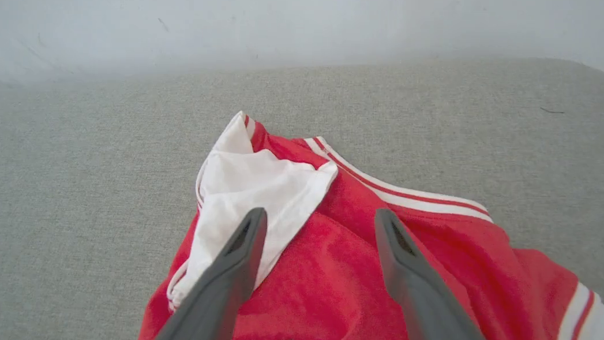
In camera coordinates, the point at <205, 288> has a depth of 0.075 meters.
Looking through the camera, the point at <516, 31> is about 0.357 meters away.
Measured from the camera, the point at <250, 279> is 0.087 meters away.
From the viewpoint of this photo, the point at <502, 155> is 0.227 meters away.
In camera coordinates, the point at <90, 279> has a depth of 0.213 meters.
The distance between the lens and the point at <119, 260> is 0.218 meters.
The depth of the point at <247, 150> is 0.232 meters.
